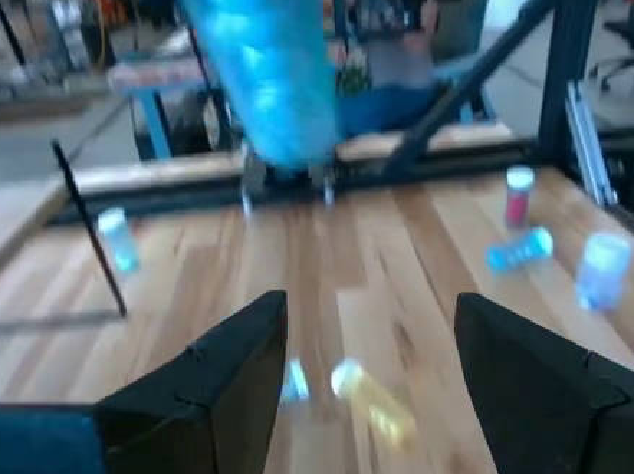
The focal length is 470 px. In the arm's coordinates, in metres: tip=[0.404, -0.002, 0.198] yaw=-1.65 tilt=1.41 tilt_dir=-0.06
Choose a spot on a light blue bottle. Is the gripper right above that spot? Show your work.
Light blue bottle: pixel (531, 249)
Where the gripper would land: below the picture
Gap right in the picture ≈ 0.158 m
Gap up in the picture ≈ 0.306 m
Picture right, in the arm's axes = (cos(yaw), sin(yaw)) = (cos(-1.65), sin(-1.65)) = (-0.079, -0.997)
Picture up, in the arm's axes = (-sin(yaw), cos(yaw)) = (0.997, -0.079)
Move = gap right * picture right + gap up * picture up = 0.158 * (-0.079, -0.997) + 0.306 * (0.997, -0.079) = (0.293, -0.182) m
Goal = tip + move = (0.404, -0.002) + (0.293, -0.182) = (0.697, -0.184) m
Distance to move = sqrt(0.293^2 + (-0.182)^2) = 0.345 m
Lined up (within 0.02 m)? 0.345 >= 0.02, so no
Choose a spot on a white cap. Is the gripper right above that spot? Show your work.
White cap: pixel (522, 177)
Where the gripper would land: below the picture
Gap right in the picture ≈ 0.166 m
Gap up in the picture ≈ 0.368 m
Picture right, in the arm's axes = (cos(yaw), sin(yaw)) = (cos(-1.65), sin(-1.65)) = (-0.079, -0.997)
Picture up, in the arm's axes = (-sin(yaw), cos(yaw)) = (0.997, -0.079)
Move = gap right * picture right + gap up * picture up = 0.166 * (-0.079, -0.997) + 0.368 * (0.997, -0.079) = (0.354, -0.195) m
Goal = tip + move = (0.404, -0.002) + (0.354, -0.195) = (0.758, -0.197) m
Distance to move = sqrt(0.354^2 + (-0.195)^2) = 0.404 m
Lined up (within 0.02 m)? 0.404 >= 0.02, so no
